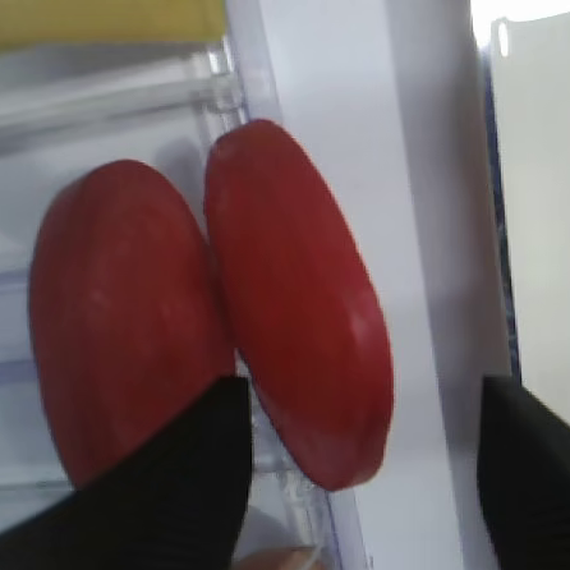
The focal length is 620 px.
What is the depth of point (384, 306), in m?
0.19
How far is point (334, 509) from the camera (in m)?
0.21
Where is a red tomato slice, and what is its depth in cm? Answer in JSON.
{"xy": [304, 312], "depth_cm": 11.5}
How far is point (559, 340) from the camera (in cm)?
18.4
